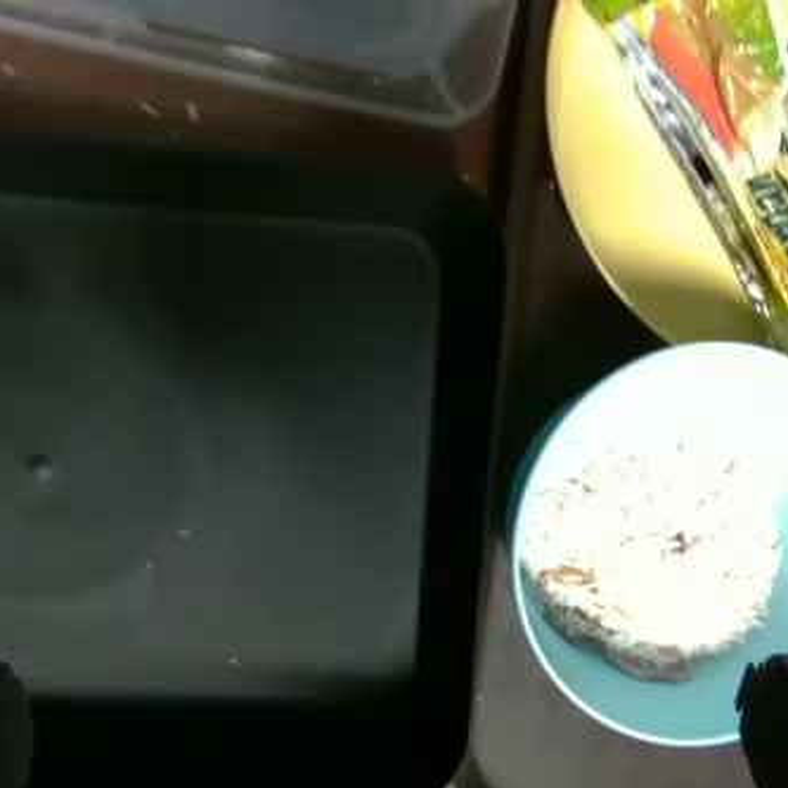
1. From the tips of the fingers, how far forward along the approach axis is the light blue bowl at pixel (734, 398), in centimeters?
16.1 cm along the approach axis.
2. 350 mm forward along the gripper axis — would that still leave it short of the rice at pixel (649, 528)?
No.
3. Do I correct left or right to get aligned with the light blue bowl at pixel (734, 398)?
Going by the photo, right.
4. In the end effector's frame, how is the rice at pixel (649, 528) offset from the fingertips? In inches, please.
Using the gripper's own axes, the move from the fingertips to the rice at pixel (649, 528) is 3.7 in right, 3.1 in down and 6.1 in forward.
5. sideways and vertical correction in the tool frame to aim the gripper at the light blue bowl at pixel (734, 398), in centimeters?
The in-plane displacement from the gripper axis to the light blue bowl at pixel (734, 398) amounts to 11.8 cm right and 3.1 cm down.
